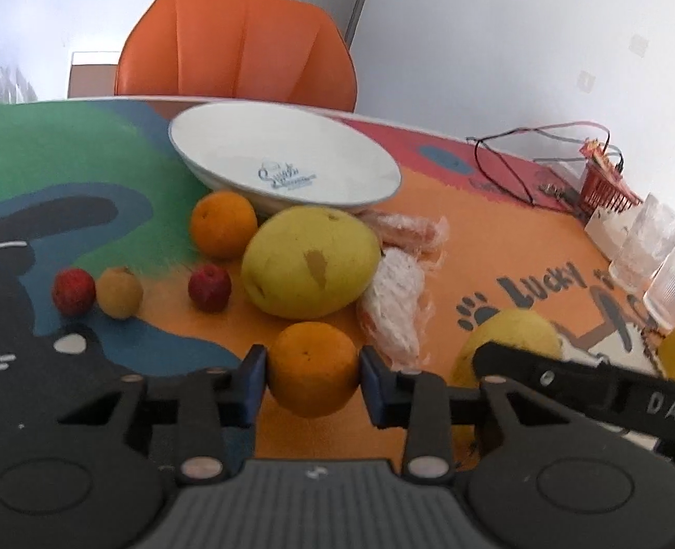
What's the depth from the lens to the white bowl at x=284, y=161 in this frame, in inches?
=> About 13.9 in.
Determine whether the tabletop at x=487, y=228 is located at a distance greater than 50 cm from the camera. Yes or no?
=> no
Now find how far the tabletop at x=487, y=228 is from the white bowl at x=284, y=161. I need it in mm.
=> It comes to 226 mm.
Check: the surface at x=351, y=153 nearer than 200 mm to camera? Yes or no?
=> no
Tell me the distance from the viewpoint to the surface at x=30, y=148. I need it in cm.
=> I'd estimate 26.4 cm.
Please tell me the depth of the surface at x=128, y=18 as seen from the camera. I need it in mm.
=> Somewhere near 1255 mm.
